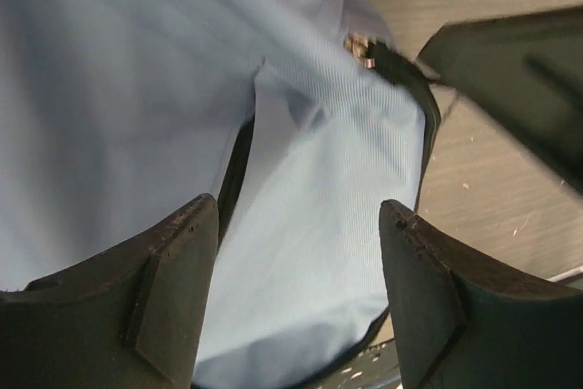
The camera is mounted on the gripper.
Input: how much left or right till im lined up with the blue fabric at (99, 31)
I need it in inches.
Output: 3.0in to the left
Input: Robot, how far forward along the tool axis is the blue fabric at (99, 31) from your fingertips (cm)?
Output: 5.8cm
